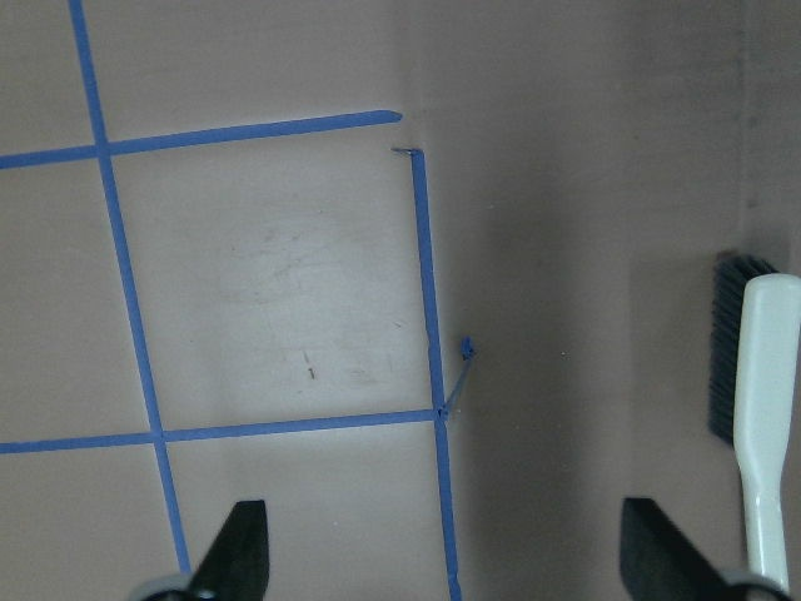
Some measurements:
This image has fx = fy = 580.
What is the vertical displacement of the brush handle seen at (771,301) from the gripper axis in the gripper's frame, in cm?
up 3.2

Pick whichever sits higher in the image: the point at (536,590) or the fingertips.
the fingertips

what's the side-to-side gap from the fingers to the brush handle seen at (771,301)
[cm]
right 23.5

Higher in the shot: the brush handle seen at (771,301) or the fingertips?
the brush handle seen at (771,301)

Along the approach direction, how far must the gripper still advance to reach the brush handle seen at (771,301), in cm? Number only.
24.0

